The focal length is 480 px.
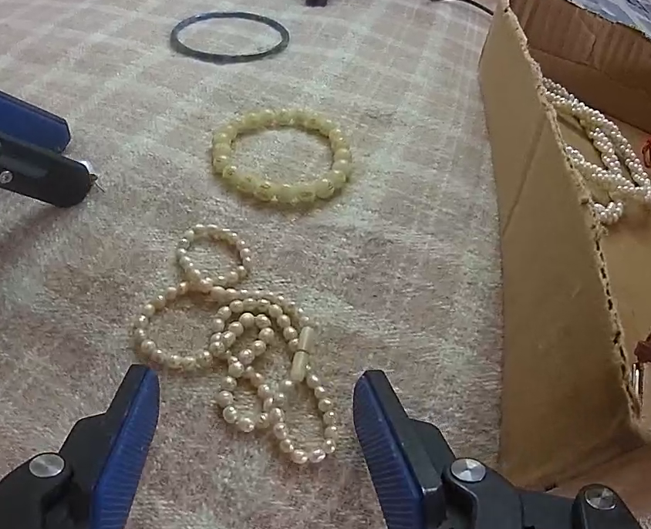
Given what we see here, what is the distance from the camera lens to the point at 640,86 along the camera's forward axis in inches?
9.66

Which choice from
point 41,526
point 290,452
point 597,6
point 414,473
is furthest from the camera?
point 597,6

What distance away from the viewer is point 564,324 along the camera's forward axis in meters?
0.11

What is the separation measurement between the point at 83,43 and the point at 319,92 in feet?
0.49

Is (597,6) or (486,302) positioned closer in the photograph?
(486,302)

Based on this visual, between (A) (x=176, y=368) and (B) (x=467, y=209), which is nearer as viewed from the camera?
(A) (x=176, y=368)

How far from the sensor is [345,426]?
0.423ft

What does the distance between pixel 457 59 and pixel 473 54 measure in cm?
2.2

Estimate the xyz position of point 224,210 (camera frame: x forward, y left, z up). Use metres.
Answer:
(0.170, 0.037, 0.020)

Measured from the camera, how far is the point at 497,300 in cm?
16.2

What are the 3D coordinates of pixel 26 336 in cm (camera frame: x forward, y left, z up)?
(12.7, 9.3, -2.4)

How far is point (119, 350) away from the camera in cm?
13.2

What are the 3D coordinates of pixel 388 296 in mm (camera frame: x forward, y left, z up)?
(158, -21, -11)

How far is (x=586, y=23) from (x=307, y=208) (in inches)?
8.55

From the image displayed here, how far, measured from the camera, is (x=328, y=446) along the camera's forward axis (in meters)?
0.12

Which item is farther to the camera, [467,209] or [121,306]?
[467,209]

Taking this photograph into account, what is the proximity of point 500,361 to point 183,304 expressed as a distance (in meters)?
0.10

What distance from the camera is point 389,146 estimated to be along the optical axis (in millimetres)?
207

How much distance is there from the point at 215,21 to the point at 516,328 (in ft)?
0.81

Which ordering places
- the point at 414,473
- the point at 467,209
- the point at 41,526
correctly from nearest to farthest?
1. the point at 41,526
2. the point at 414,473
3. the point at 467,209

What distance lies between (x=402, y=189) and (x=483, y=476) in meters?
0.13

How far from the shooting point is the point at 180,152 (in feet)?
0.61

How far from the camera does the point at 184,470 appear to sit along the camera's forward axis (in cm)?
11.5
